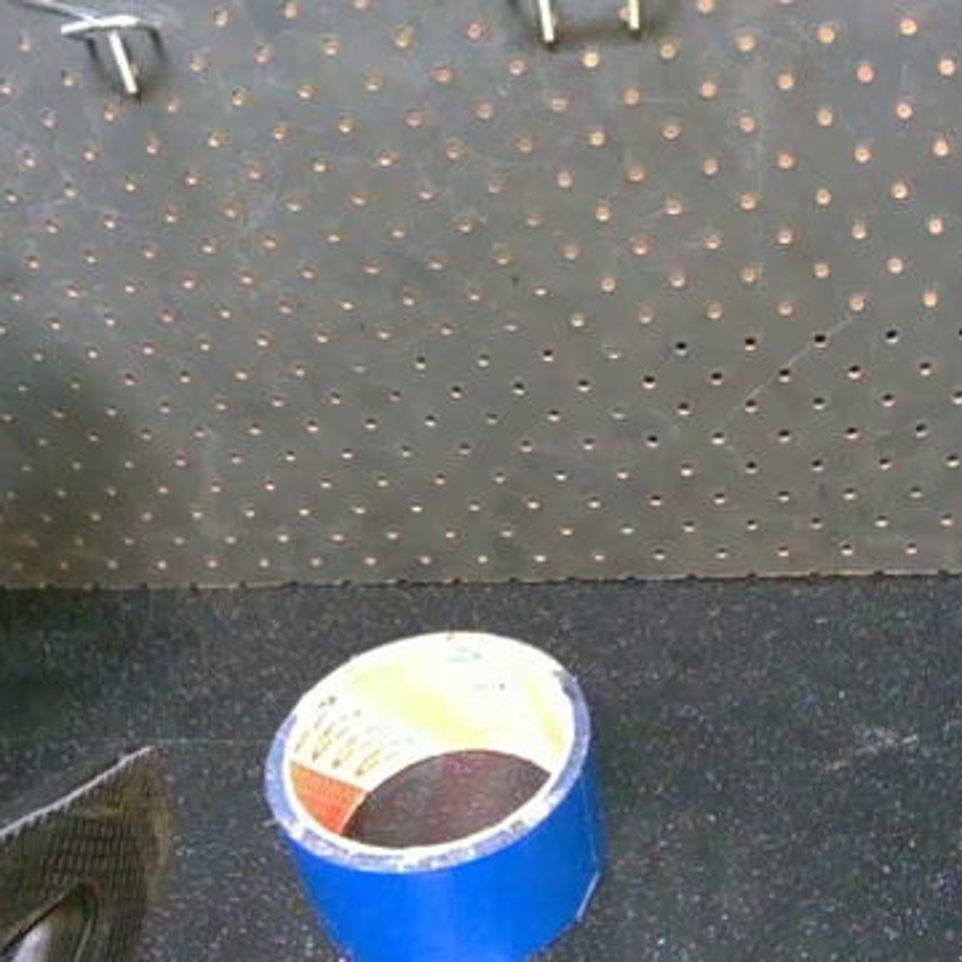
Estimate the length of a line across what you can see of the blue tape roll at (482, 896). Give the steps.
Physical size ≈ 8.9 cm
Opposite edges: (268, 796), (597, 796)
Size in the image = 597 - 268 = 329 px
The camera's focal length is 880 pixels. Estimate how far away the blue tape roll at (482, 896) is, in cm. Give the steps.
Depth = focal length × physical size / size in the image = 880 × 8.9 / 329 = 23.8 cm
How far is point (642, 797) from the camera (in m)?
0.279
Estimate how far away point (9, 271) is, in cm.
35.4
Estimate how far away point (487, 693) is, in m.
0.287
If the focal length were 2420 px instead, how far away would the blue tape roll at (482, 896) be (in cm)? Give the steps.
Depth = focal length × physical size / size in the image = 2420 × 8.9 / 329 = 65.5 cm
